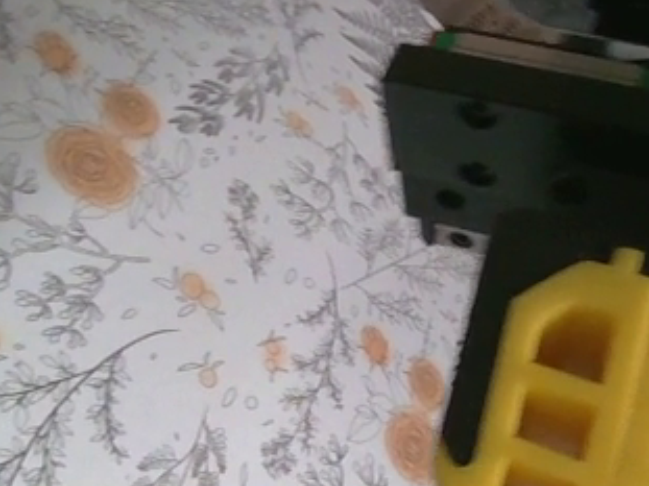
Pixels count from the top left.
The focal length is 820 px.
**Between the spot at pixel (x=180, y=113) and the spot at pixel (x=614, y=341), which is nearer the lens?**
That's the spot at pixel (x=614, y=341).

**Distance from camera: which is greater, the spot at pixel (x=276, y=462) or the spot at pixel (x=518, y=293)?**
My answer is the spot at pixel (x=276, y=462).

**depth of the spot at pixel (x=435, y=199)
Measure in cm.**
Somewhere near 15.3 cm.

